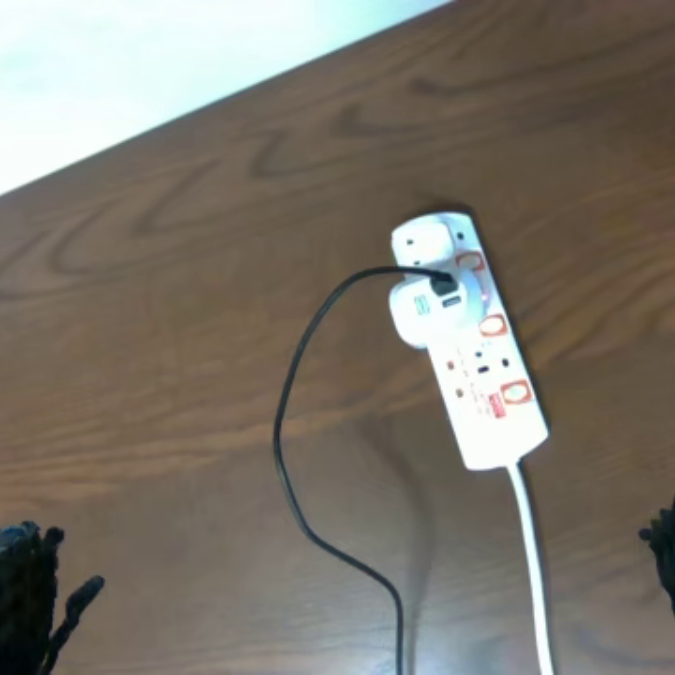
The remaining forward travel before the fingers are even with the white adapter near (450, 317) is 0.345 m.
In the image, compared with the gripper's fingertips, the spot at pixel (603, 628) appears lower.
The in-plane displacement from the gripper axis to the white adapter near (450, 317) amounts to 0.083 m right and 0.105 m down.
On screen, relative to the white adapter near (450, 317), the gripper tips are lower.
